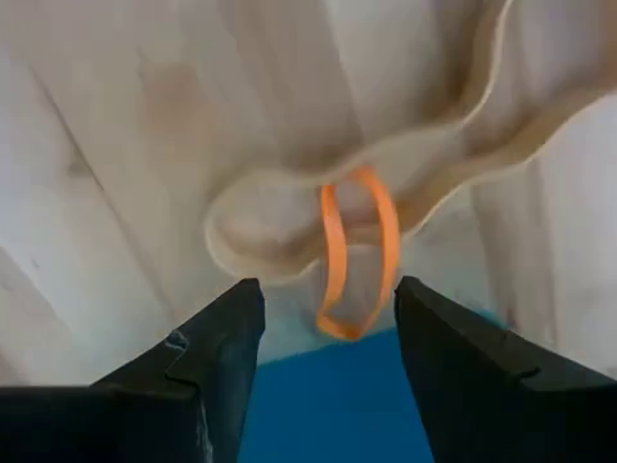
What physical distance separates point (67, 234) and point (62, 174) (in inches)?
0.92

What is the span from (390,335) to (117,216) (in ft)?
0.388

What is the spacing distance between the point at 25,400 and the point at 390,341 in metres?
0.157

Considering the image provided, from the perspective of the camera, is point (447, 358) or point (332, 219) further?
point (332, 219)

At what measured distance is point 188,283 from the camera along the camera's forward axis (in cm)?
16.3

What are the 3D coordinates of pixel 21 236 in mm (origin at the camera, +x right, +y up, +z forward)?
(-104, -2, 148)

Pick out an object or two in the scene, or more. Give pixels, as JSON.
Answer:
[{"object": "long tan band", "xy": [427, 154]}, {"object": "small orange rubber band", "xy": [356, 251]}]

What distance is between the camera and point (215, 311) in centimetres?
8.2

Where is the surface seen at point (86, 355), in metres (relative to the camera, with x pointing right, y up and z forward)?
(-0.095, -0.053, 0.177)

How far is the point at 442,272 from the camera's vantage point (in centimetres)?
16.9

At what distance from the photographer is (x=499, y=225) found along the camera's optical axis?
0.528 feet

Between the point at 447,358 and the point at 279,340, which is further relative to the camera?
the point at 279,340

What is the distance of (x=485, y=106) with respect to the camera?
0.457 feet

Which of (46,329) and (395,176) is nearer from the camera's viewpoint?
(395,176)

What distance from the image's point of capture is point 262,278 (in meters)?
0.155

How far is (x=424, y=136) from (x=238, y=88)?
63mm

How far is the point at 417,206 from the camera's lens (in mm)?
145

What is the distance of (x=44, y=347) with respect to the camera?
173 millimetres
